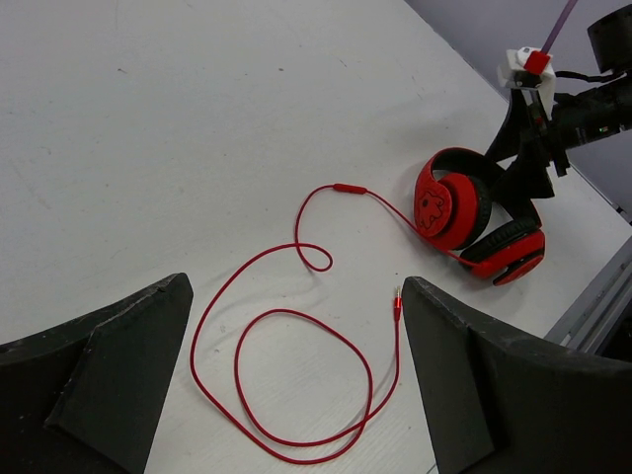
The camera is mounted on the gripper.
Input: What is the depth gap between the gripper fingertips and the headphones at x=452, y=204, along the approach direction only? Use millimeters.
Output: The headphones at x=452, y=204 is 214 mm ahead.
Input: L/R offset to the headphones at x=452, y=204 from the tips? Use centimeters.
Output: Should be 16.0 cm right.
